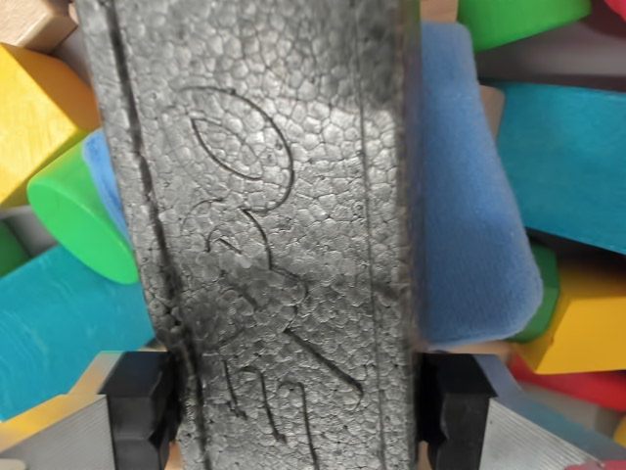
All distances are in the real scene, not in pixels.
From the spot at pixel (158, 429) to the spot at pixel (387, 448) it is 5.2 cm.
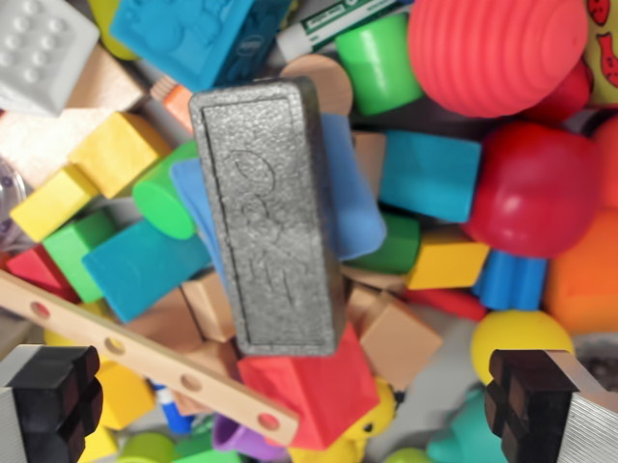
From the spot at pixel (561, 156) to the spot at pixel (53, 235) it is 28.0 cm.
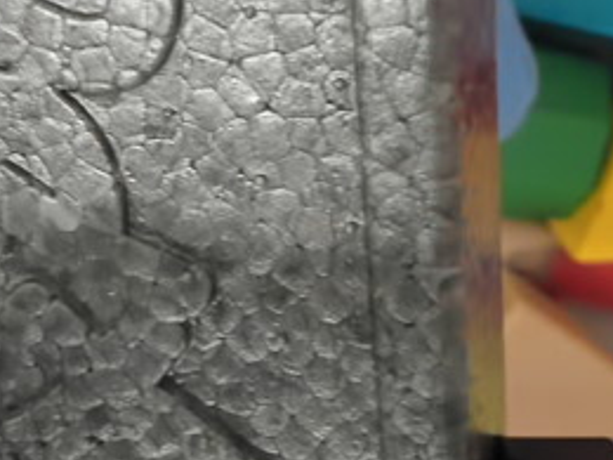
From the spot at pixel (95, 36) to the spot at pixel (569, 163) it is 16.9 cm.
